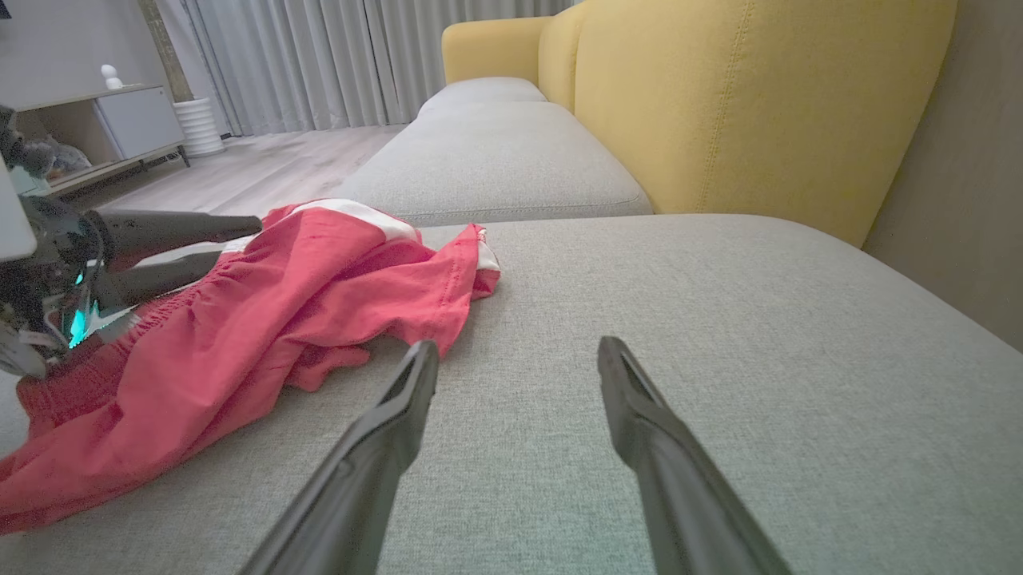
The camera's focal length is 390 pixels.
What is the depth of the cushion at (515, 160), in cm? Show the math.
Physical size: about 48.5 cm
Opposite edges: (359, 169), (612, 155)
Size in pixels = sqrt((612 - 359)^2 + (169 - 155)^2) = 253 px
Depth = focal length * physical size / size in pixels = 390 * 48.5 / 253 = 74.8 cm
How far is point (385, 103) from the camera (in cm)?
327.7
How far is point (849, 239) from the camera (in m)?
0.58
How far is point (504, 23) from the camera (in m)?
2.37
